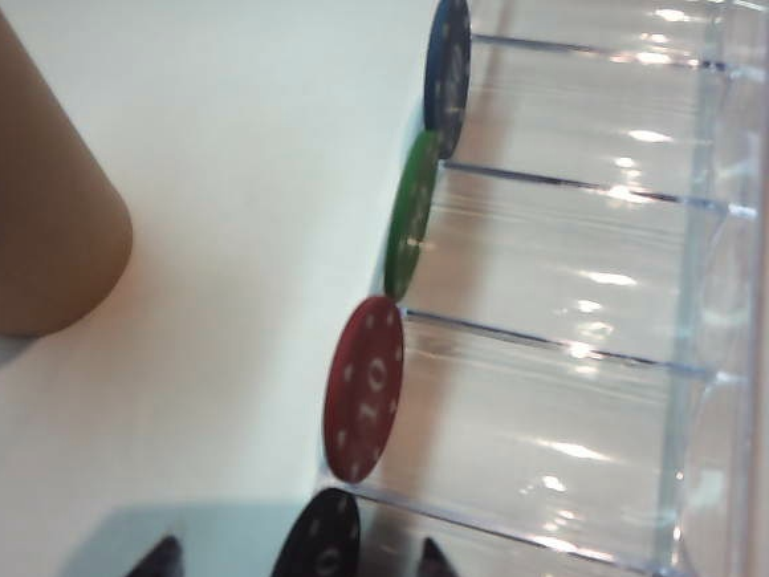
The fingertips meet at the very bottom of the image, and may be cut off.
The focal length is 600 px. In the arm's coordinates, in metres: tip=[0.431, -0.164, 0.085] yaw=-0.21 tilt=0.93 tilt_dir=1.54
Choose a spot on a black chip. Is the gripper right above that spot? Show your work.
Black chip: at (312, 568)
Spot straight below the gripper: (304, 561)
Gap right in the picture ≈ -0.001 m
Gap up in the picture ≈ -0.001 m
Picture right, in the arm's axes = (cos(yaw), sin(yaw)) = (cos(-0.21), sin(-0.21)) = (0.978, -0.208)
Picture up, in the arm's axes = (-sin(yaw), cos(yaw)) = (0.208, 0.978)
Move = gap right × picture right + gap up × picture up = -0.001 × (0.978, -0.208) + (-0.001) × (0.208, 0.978) = (-0.001, -0.001) m
Target = tip + move = (0.431, -0.164) + (-0.001, -0.001) = (0.430, -0.165) m
Distance to move = √((-0.001)² + (-0.001)²) = 0.001 m
Lined up (within 0.02 m)? 0.001 < 0.02, so yes
